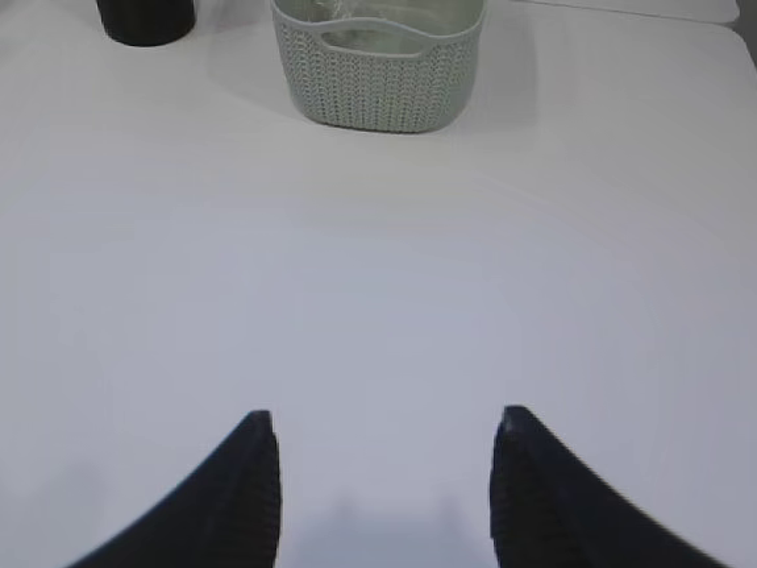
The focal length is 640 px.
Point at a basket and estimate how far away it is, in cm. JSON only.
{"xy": [377, 79], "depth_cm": 45.7}
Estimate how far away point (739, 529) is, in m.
0.335
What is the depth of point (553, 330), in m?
0.403
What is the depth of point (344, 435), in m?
0.353
